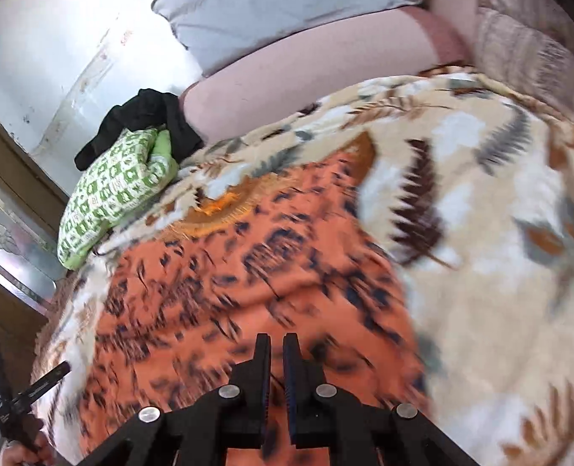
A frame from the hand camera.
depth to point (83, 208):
56 centimetres.
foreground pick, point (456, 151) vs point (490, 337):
Point (490, 337).
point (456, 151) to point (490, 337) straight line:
24 centimetres.
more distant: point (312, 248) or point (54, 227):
Point (54, 227).
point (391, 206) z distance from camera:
27 centimetres.
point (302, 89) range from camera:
52 centimetres.
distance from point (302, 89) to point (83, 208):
64 centimetres.
